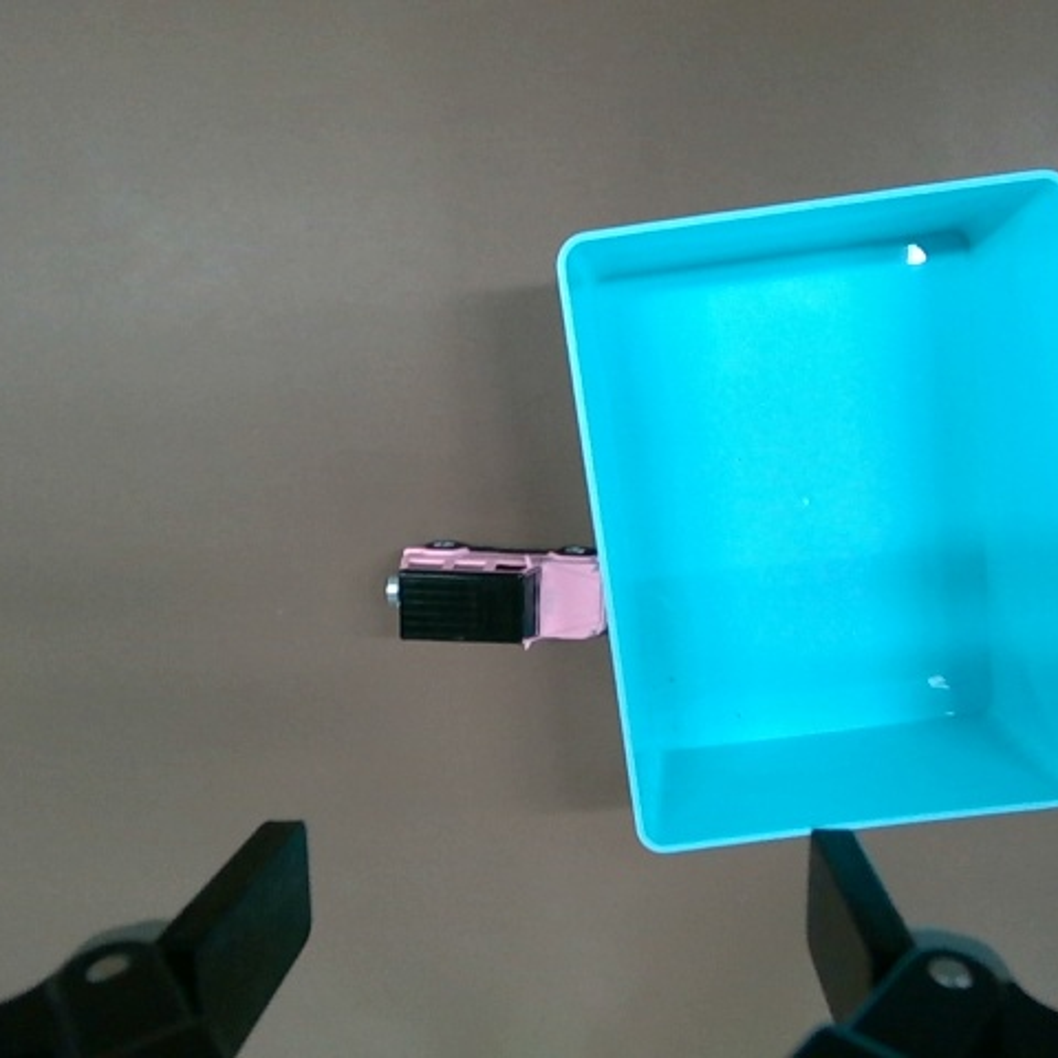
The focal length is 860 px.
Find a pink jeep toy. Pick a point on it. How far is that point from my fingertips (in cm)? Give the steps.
Where the fingertips would meet: at (566, 843), depth ~ 16.4 cm
Pink jeep toy: at (457, 594), depth ~ 48.1 cm
Forward = object depth - fingertip depth = 48.1 - 16.4 = 31.7 cm
Right of the fingertips ~ -8.2 cm
Down from the fingertips ~ -2.5 cm
Distance = sqrt(forward**2 + right**2 + down**2) = sqrt(31.7**2 + (-8.2)**2 + (-2.5)**2) = 32.8 cm
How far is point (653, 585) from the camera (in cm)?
53.0
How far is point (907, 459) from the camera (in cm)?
51.3
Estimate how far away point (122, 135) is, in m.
0.481
